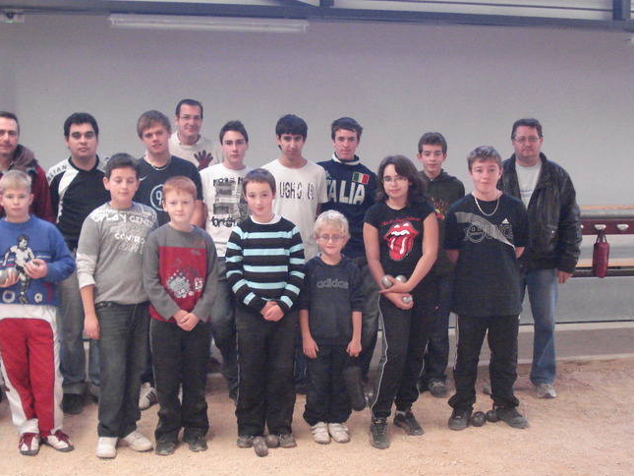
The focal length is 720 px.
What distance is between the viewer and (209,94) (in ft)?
28.2

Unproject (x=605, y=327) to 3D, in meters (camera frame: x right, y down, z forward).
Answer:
(2.39, 0.75, 6.02)

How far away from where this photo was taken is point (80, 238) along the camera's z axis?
369 centimetres

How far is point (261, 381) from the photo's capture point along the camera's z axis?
3709 mm

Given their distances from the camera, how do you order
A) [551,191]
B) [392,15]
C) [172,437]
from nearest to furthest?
[172,437]
[551,191]
[392,15]

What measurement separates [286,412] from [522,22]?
4756 millimetres

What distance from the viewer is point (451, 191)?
4583 mm

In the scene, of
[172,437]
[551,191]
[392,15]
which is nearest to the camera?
[172,437]

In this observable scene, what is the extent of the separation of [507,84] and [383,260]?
626 cm

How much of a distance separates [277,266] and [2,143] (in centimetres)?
165

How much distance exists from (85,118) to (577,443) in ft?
10.6

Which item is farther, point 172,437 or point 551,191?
point 551,191

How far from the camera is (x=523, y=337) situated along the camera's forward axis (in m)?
5.85

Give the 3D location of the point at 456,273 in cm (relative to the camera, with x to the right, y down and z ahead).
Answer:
(79, 20, 408)

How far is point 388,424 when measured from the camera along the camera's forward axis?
4.07 metres

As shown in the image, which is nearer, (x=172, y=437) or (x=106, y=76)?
(x=172, y=437)

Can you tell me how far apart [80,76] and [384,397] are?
613 cm

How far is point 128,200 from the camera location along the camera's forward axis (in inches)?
146

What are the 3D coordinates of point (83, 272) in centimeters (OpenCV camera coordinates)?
(-118, 18, 358)

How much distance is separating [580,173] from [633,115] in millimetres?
1093

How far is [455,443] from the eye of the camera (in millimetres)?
3800

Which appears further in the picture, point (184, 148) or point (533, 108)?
point (533, 108)

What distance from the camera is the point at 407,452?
12.0 ft
